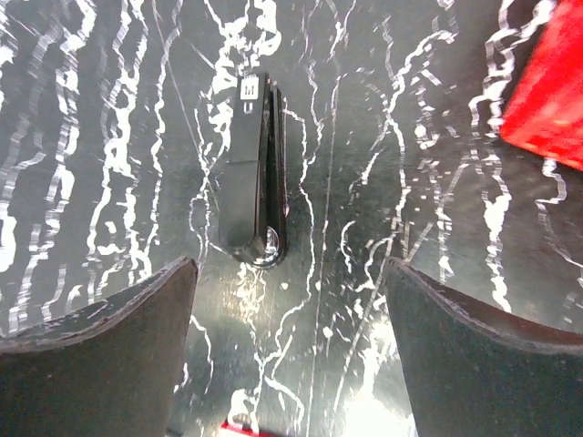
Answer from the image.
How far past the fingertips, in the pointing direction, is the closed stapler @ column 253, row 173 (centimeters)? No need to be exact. 10 centimetres
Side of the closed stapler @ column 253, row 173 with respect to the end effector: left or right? Left
